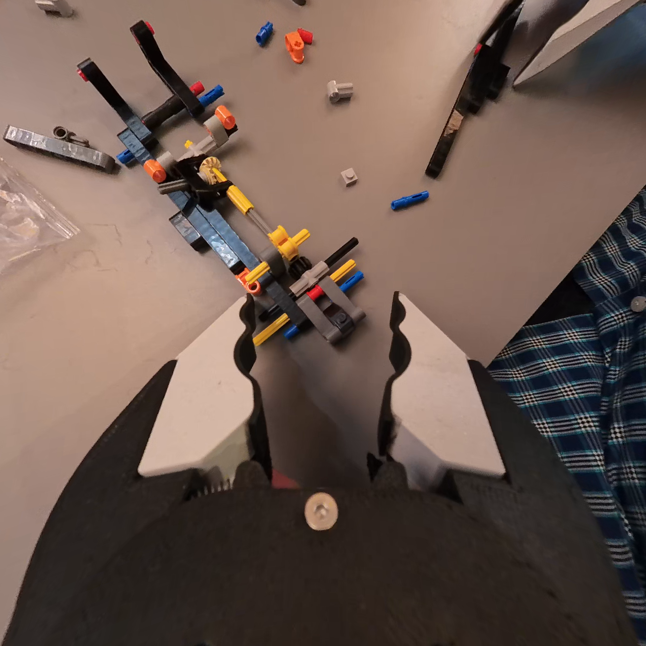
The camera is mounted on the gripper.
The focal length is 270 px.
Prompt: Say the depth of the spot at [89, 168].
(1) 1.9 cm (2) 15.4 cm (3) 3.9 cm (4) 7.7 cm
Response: 2

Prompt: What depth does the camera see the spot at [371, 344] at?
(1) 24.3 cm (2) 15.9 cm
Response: 2

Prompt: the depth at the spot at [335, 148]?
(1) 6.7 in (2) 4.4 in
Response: 1

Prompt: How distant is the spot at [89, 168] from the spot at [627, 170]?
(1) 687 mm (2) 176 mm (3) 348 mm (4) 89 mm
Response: 3

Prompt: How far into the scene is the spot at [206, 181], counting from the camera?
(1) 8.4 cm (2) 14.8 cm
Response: 2

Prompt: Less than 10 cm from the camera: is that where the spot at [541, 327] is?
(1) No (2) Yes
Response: 1

